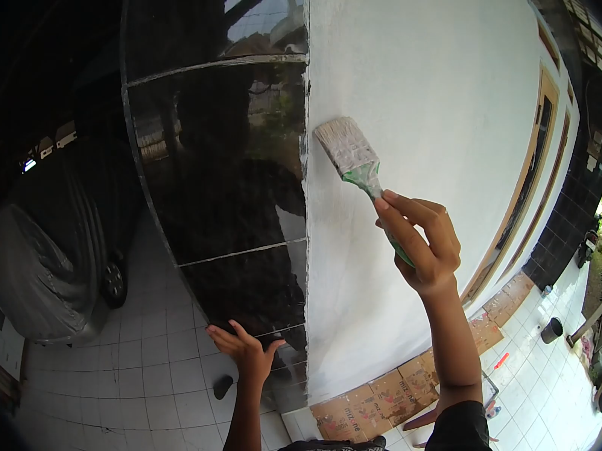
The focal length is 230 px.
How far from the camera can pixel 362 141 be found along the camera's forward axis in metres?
0.239

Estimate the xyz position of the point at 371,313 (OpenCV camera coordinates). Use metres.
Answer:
(0.194, 0.242, 0.585)

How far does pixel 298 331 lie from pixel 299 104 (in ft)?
1.552

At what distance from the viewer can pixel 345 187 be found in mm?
324

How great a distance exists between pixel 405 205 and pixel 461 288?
37.42 inches

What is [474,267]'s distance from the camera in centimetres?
78.2

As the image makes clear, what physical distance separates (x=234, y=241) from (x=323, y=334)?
15.62 inches

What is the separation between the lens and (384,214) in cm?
21.4

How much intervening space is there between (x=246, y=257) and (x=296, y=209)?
103mm

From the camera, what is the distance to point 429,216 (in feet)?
0.626

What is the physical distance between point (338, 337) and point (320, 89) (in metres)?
0.619

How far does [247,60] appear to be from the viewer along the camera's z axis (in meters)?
0.188

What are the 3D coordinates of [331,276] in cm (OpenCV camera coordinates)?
(5.7, 9.6, 42.7)

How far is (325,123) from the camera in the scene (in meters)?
0.252

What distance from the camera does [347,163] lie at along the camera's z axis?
0.777 feet

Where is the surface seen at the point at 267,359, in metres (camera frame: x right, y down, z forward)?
(-0.077, 0.298, 0.451)

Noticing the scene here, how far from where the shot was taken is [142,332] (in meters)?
1.674

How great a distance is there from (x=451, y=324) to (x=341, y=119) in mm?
309
